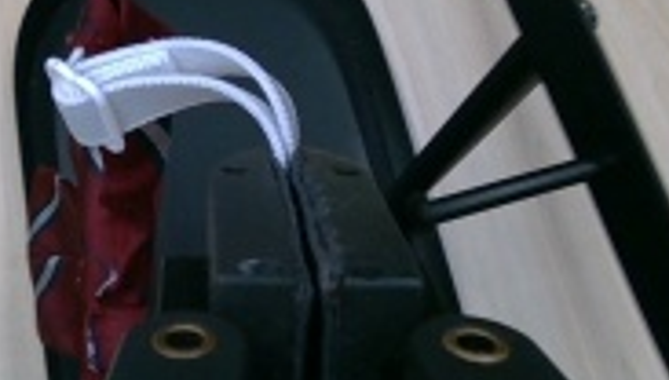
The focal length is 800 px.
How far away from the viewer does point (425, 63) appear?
379 mm

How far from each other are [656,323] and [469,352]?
110 mm

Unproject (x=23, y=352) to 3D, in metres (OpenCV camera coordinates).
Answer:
(-0.123, 0.065, 0.304)

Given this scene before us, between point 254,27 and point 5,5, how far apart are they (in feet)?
0.379

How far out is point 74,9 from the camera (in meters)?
0.348

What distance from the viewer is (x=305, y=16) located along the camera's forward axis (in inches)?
14.53

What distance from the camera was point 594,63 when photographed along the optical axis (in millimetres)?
162

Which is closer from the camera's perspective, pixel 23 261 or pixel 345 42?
pixel 23 261

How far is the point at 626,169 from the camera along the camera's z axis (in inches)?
6.40

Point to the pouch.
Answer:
[96,210]

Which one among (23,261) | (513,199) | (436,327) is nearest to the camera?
(436,327)

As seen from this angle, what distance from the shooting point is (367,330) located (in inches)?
3.08

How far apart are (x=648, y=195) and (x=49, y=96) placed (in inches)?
10.07

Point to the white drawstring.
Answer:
(162, 82)

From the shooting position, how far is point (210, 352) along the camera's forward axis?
6.9cm

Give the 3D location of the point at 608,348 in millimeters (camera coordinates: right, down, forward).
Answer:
(112, 66, 357)

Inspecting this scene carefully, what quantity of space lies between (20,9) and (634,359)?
308 millimetres

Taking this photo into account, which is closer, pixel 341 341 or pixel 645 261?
pixel 341 341

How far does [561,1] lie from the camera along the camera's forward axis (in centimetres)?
16.6
